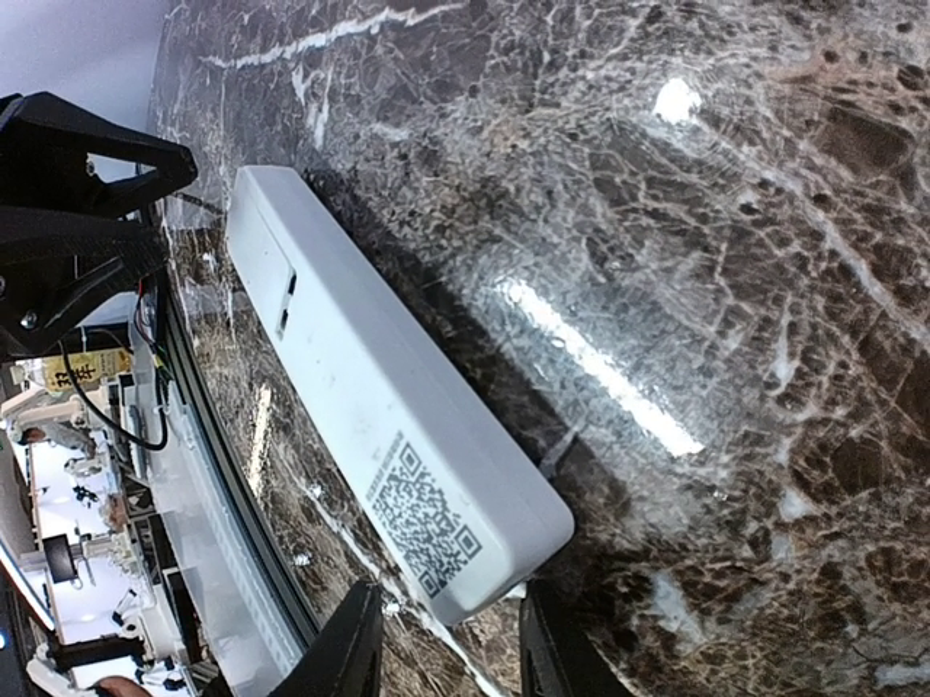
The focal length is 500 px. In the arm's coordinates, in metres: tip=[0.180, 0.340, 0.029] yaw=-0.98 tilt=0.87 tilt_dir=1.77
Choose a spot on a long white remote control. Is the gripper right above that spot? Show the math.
Long white remote control: at (454, 497)
Spot straight below the gripper: (452, 601)
Offset right in the image ≈ 0.004 m
Offset up in the image ≈ 0.027 m
Image right, in the arm's axes = (cos(yaw), sin(yaw)) = (cos(-0.98), sin(-0.98)) = (0.557, -0.830)
Image up, in the arm's axes = (-sin(yaw), cos(yaw)) = (0.830, 0.557)
Move = offset right * image right + offset up * image up = 0.004 * (0.557, -0.830) + 0.027 * (0.830, 0.557) = (0.025, 0.012) m
Target = tip + move = (0.180, 0.340) + (0.025, 0.012) = (0.205, 0.352) m
Length of the move = sqrt(0.025^2 + 0.012^2) = 0.028 m
Lined up (within 0.02 m)? 0.028 >= 0.02, so no
